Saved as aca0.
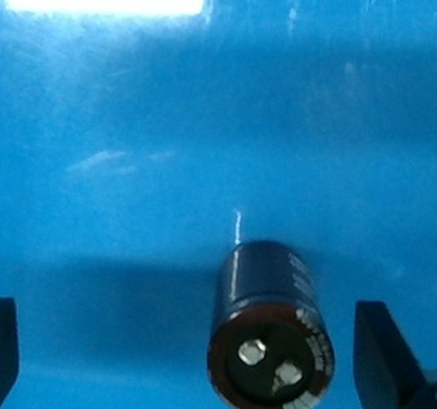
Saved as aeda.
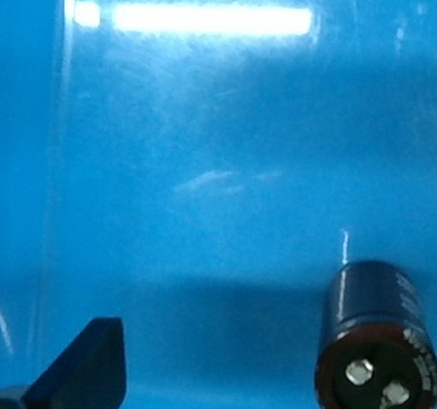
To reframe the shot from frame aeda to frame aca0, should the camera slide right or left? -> right
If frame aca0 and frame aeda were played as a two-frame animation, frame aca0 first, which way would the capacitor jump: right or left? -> right
